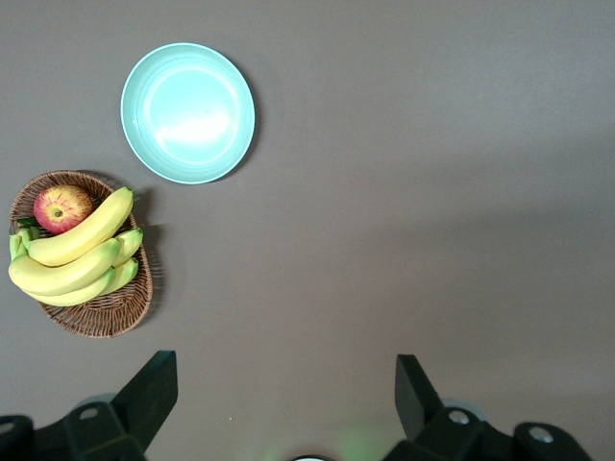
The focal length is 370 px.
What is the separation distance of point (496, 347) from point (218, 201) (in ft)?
1.74

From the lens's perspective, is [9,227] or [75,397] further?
[75,397]

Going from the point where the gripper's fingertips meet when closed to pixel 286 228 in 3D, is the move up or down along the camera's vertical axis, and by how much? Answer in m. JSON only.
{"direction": "up", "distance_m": 0.073}

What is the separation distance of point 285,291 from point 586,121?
1.746 feet

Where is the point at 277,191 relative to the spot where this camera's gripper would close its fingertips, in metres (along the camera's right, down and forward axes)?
(-0.042, -0.130, 0.423)

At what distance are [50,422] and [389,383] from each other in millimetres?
639

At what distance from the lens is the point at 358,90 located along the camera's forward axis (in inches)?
21.68

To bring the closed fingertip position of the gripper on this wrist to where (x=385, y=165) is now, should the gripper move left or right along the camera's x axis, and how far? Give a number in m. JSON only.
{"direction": "right", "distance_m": 0.126}

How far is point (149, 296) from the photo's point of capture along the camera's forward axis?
59.8 centimetres

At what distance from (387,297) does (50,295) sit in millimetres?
509

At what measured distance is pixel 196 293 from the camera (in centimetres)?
63.0

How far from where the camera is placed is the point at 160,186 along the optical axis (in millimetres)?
591

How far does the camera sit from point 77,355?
664 mm

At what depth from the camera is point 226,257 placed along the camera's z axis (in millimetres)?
614

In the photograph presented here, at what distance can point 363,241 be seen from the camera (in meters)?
0.60

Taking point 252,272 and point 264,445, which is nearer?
point 252,272

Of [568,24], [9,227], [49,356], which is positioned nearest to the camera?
[568,24]

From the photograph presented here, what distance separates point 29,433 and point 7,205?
665 millimetres

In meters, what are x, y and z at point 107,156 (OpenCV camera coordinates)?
(-0.320, -0.124, 0.582)

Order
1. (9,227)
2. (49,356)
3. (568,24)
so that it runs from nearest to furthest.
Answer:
(568,24)
(9,227)
(49,356)

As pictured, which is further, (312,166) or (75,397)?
(75,397)

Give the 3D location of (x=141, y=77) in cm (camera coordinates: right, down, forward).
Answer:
(-24.6, -23.0, 54.0)

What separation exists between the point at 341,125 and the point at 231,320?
1.215ft

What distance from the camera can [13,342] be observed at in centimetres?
66.1

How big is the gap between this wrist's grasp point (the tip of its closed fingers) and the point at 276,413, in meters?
0.58

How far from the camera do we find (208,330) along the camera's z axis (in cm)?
64.6

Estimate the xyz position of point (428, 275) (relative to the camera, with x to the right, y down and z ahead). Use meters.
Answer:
(0.193, 0.067, 0.612)
